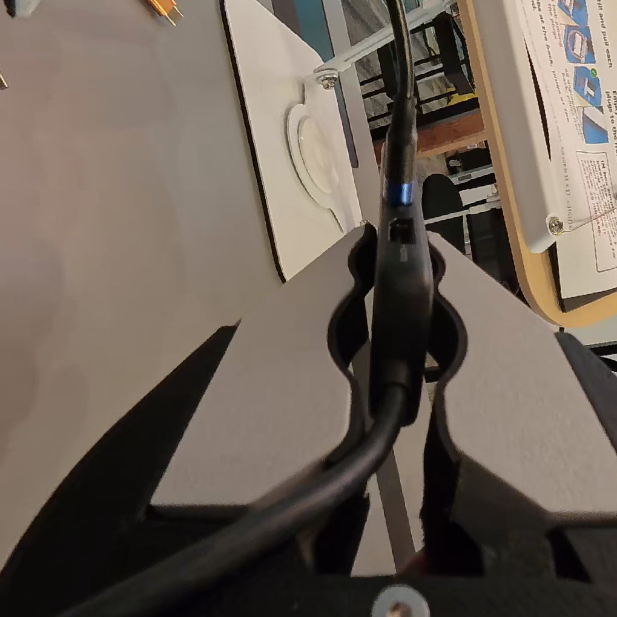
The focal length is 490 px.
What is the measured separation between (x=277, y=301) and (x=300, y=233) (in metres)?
0.26

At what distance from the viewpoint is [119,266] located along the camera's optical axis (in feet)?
0.75

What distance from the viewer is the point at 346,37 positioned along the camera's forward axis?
0.55m

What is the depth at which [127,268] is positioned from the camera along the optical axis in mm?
231

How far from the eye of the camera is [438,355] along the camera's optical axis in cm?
10.5

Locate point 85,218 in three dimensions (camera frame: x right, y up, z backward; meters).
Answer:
(-0.088, 0.038, -0.218)

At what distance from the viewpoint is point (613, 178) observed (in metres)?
0.32

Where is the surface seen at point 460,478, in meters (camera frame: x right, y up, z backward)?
(0.022, -0.024, -0.068)

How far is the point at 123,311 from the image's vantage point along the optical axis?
22.5 centimetres

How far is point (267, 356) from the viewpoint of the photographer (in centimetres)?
9.1

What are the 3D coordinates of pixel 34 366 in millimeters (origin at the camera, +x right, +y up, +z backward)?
(-91, -19, -190)

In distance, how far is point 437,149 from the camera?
258.4cm

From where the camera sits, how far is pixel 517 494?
0.06m
